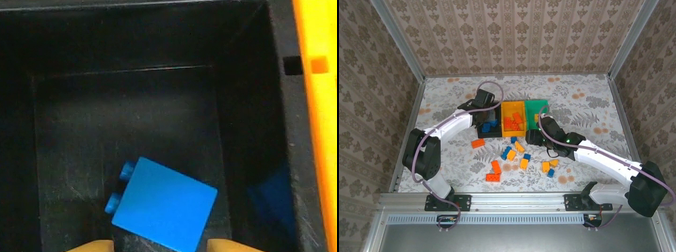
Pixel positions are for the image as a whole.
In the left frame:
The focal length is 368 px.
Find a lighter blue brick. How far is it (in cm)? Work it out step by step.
Pixel: (163, 205)
Endpoints: (126, 190), (206, 224)
Apparent size = √((206 - 126)² + (224 - 190)²) = 87 px
Physical size ≈ 3.8 cm
Distance = focal length · physical size / apparent size = 368 · 3.8 / 87 = 16.1 cm
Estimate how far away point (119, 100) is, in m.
0.198
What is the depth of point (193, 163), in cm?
19.7
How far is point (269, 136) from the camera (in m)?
0.137
